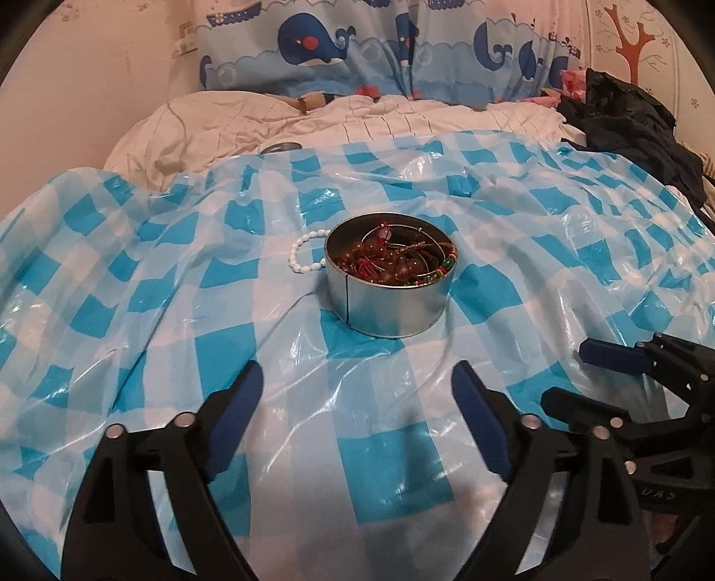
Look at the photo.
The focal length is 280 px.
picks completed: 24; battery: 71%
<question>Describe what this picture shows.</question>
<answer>A round metal tin filled with beaded jewellery sits on a blue and white checked plastic sheet, with black gripper fingers in the foreground and a whale-patterned curtain behind.</answer>
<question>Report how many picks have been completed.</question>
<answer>24 picks</answer>
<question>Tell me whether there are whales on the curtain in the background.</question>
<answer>Yes, there are whales on it.</answer>
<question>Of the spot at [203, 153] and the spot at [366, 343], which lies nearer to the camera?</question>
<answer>The spot at [366, 343], I think.</answer>
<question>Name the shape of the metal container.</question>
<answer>Round, like a short cylinder</answer>
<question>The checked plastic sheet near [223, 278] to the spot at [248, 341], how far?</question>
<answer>roughly 8.4 cm</answer>
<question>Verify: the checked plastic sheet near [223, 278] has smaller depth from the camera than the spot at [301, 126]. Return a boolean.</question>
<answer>true</answer>
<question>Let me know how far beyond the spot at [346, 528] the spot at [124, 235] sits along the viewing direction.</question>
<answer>Roughly 19.8 cm.</answer>
